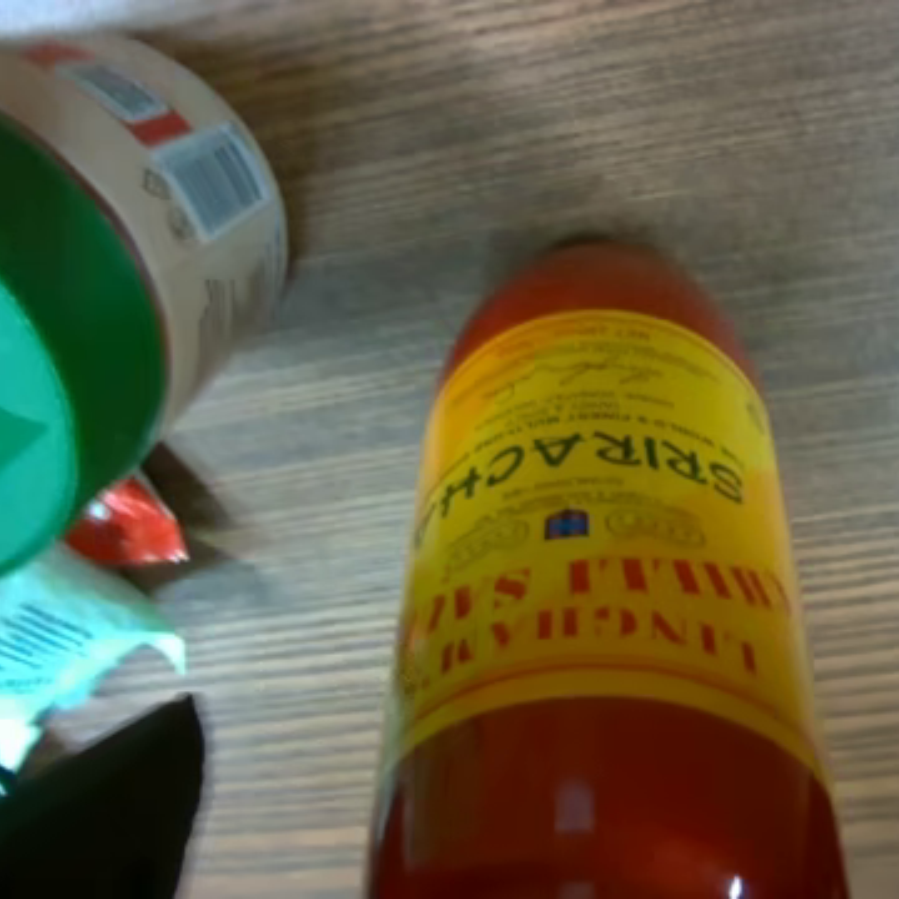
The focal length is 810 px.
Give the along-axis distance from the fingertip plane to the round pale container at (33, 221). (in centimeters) 2.6 centimeters
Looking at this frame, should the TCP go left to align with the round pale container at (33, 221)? yes
